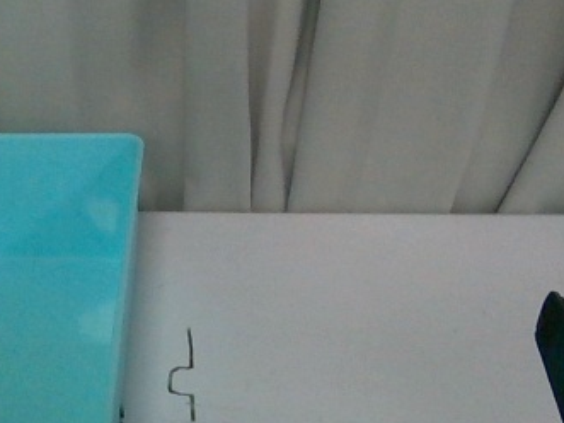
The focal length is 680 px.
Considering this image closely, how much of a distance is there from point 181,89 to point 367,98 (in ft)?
0.44

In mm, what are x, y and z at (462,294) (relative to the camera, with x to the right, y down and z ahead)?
(126, 57, 507)

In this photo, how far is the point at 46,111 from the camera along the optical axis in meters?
0.47

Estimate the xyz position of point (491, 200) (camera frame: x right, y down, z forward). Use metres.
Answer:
(0.172, -0.010, 0.591)

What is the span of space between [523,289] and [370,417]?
171 millimetres

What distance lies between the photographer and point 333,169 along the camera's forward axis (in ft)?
1.78

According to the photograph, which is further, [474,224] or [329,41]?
[474,224]

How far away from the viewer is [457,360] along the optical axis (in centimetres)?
45.8

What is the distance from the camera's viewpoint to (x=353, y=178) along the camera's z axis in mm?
552

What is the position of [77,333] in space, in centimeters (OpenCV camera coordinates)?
(-13.2, 7.9, 43.2)

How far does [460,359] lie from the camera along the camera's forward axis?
0.46 metres

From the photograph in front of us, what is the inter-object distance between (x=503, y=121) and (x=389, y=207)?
0.360 feet

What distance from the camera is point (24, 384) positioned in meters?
0.40

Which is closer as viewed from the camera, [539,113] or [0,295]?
[0,295]

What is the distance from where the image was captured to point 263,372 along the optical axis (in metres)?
0.43

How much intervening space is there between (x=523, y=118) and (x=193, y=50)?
26.2 centimetres

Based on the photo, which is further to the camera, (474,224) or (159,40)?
(474,224)

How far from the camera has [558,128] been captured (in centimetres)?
53.8

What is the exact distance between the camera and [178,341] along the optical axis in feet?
1.45

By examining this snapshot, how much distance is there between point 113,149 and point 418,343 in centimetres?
23.7

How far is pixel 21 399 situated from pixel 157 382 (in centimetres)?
8.0
